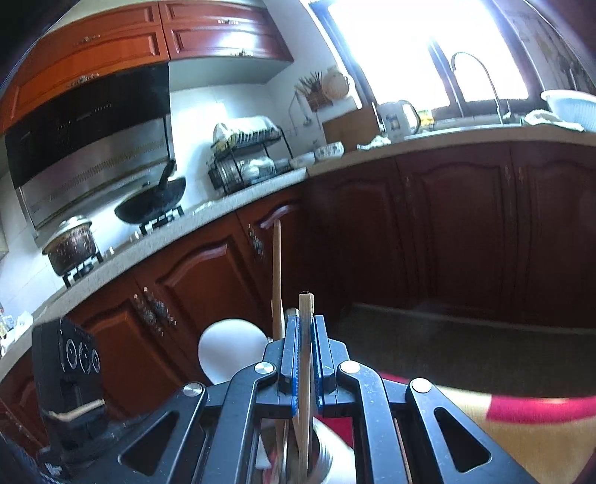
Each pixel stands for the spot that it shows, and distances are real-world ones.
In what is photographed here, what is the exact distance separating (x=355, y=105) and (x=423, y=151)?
0.813 meters

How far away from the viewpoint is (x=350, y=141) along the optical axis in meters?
1.242

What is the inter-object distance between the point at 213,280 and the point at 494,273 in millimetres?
985

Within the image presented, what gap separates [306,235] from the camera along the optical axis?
992mm

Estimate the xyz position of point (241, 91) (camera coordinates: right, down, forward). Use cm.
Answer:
(-42.4, -124.8, 127.1)

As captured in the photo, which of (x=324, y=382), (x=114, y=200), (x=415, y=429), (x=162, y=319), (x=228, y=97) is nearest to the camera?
(x=415, y=429)

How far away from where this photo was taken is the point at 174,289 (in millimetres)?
609

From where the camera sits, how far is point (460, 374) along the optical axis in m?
0.616

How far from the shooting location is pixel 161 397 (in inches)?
21.92

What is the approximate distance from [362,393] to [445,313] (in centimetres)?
100.8

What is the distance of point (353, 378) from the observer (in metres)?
0.075

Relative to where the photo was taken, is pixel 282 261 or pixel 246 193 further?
pixel 282 261

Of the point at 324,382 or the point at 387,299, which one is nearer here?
the point at 324,382

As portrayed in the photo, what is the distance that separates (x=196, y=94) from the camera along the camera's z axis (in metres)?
1.060

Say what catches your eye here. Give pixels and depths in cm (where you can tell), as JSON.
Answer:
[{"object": "pale table", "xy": [224, 201], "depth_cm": 69.2}, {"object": "faucet", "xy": [497, 102]}, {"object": "wooden stick", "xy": [306, 335], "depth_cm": 11.7}]

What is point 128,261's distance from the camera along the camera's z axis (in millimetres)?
494

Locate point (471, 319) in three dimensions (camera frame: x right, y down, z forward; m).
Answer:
(0.728, 0.232, 0.762)

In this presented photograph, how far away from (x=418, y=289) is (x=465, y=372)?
0.414m
